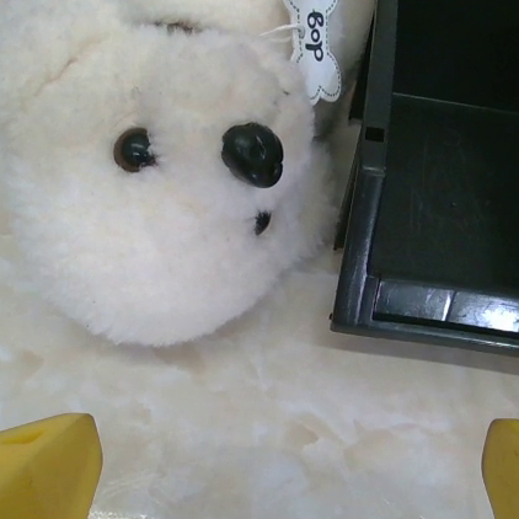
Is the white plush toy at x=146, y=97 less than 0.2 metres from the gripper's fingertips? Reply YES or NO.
YES
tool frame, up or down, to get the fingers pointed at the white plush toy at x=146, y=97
up
